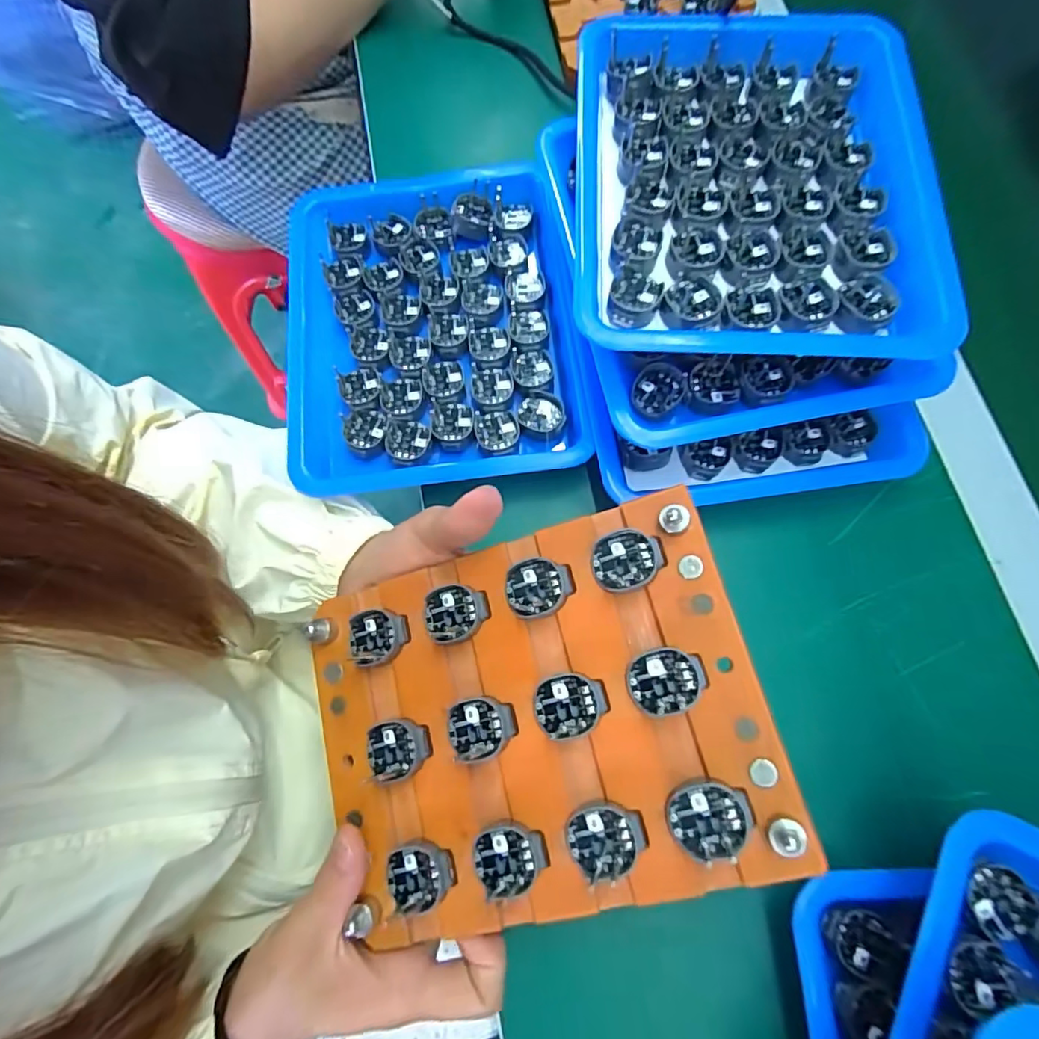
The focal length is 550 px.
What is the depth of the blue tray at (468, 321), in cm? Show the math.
Endpoints: (435, 174), (435, 485)
Actual size ≈ 19.0 cm
Apparent size = 485 - 174 = 311 px
Distance = focal length · actual size / apparent size = 550 · 19.0 / 311 = 33.6 cm
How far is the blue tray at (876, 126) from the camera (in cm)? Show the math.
Endpoints: (576, 190), (941, 190)
Actual size ≈ 18.7 cm
Apparent size = 941 - 576 = 365 px
Distance = focal length · actual size / apparent size = 550 · 18.7 / 365 = 28.2 cm
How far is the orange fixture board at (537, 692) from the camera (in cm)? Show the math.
Endpoints: (326, 761), (761, 686)
Actual size ≈ 18.6 cm
Apparent size = √((761 - 326)² + (761 - 686)²) = 441 px
Distance = focal length · actual size / apparent size = 550 · 18.6 / 441 = 23.2 cm
